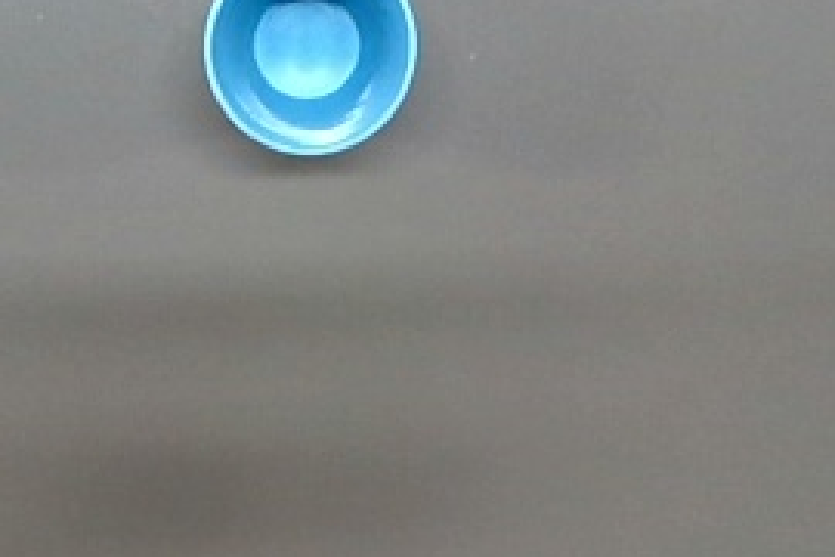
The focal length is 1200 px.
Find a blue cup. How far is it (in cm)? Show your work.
Location: (313, 44)
Edge pixels: (205, 47), (415, 47)
Span in pixels = 415 - 205 = 210 px
Actual span ≈ 8.9 cm
Distance = focal length * actual span / span in pixels = 1200 * 8.9 / 210 = 50.9 cm
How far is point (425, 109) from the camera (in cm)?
54.5
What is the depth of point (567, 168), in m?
0.55
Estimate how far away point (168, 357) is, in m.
0.56
